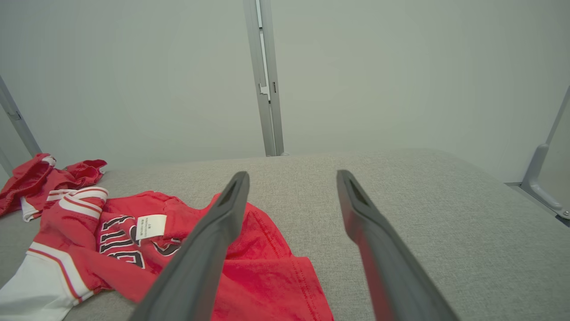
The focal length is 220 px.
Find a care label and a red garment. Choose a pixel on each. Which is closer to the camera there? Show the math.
Care label: at (151, 223), depth ≈ 24.1 cm
Red garment: at (38, 179), depth ≈ 41.9 cm
Depths: 24.1 < 41.9
Closer to the camera: care label
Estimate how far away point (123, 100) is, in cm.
72.3
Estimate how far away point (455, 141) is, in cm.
73.9
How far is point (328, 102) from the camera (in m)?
0.702
